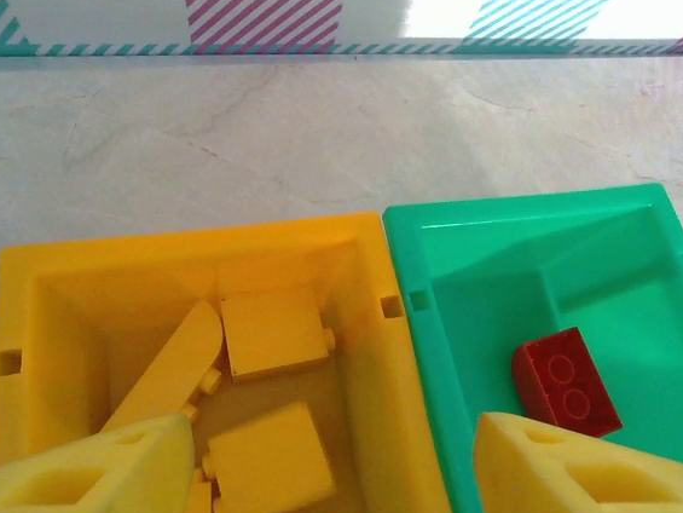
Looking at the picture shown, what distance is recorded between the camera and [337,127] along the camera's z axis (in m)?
0.27

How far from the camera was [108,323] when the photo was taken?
0.616 ft

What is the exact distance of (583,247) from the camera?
221mm

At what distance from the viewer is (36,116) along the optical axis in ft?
0.78

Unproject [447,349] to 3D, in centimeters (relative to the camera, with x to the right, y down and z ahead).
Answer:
(3.4, 3.0, 15.2)

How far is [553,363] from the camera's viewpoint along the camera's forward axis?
218 mm

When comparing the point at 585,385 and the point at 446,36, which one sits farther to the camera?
the point at 446,36

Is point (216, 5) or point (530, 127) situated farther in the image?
point (530, 127)

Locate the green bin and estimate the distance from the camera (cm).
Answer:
(517, 217), 17.6 cm

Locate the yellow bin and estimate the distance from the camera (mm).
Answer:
(192, 242), 150 mm

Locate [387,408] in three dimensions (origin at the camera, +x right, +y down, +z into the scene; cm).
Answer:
(1.5, 4.9, 15.4)

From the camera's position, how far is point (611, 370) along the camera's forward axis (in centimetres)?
21.9

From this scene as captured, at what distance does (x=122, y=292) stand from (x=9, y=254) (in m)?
0.04

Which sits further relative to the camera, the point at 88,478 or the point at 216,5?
the point at 216,5

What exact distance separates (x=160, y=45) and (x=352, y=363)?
0.22 m

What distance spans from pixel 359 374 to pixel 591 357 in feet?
0.41

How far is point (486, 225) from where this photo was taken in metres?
0.17

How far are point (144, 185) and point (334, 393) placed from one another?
5.42 inches

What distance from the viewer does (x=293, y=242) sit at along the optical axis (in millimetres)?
156
